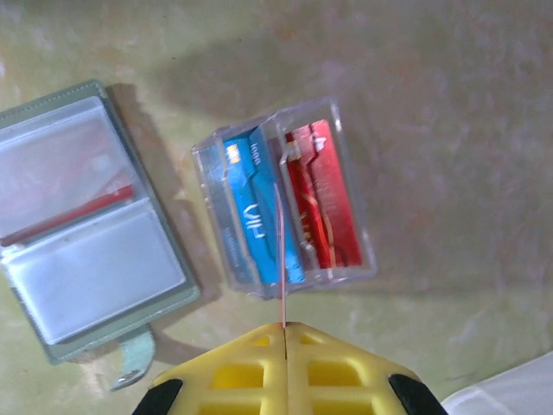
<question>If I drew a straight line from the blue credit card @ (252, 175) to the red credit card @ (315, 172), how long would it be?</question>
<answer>approx 3.8 centimeters</answer>
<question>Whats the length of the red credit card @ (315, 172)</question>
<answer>It's 8.3 centimeters long.</answer>
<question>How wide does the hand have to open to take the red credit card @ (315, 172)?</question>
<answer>Just about 3.0 centimeters.</answer>
